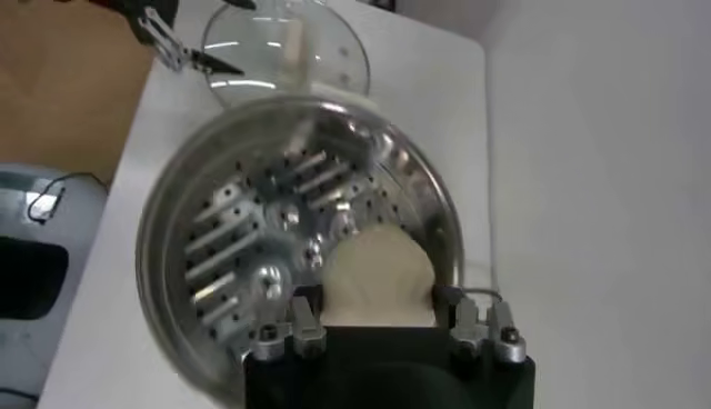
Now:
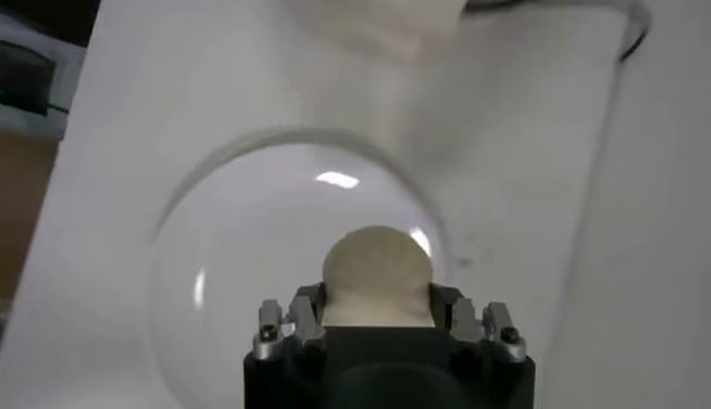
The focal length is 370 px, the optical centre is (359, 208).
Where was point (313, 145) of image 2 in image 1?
out of view
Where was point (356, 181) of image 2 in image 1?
out of view
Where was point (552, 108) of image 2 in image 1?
hidden
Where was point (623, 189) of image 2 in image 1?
out of view
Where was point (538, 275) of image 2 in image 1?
out of view
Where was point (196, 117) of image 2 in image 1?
out of view
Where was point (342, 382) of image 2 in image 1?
on the gripper
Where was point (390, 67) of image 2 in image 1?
hidden
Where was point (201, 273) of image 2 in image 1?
out of view
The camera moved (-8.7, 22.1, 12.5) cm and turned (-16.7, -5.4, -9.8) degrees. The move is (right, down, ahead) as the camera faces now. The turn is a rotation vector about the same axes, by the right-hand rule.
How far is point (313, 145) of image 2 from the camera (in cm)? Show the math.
Same point in image 1: out of view, so can't triangulate
Depth ≈ 38.4 cm
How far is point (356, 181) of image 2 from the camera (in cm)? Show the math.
Same point in image 1: out of view, so can't triangulate
Depth ≈ 40.2 cm
